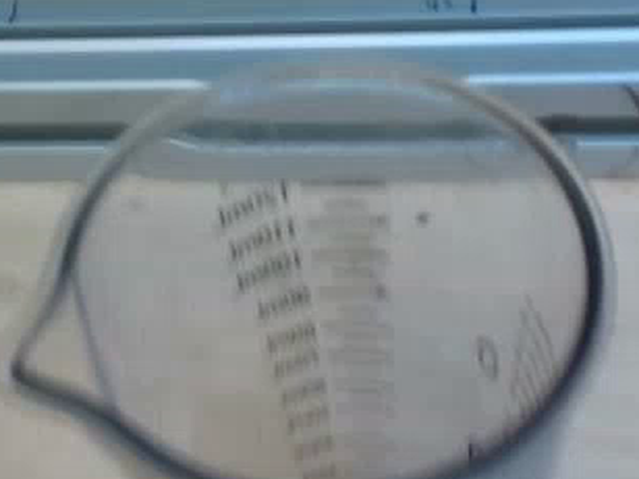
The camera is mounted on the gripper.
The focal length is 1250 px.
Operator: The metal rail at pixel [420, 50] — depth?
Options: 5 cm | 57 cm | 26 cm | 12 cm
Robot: 26 cm
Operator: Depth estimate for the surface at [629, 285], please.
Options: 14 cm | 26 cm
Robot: 26 cm
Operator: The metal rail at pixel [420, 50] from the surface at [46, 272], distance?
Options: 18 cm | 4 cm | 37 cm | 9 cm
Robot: 9 cm
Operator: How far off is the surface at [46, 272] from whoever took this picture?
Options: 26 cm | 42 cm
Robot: 26 cm
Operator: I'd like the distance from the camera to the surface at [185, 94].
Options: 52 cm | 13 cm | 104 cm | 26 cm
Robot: 26 cm
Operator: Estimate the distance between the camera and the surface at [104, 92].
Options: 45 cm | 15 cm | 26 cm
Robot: 26 cm
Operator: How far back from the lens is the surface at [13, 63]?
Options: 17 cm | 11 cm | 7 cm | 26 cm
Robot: 26 cm
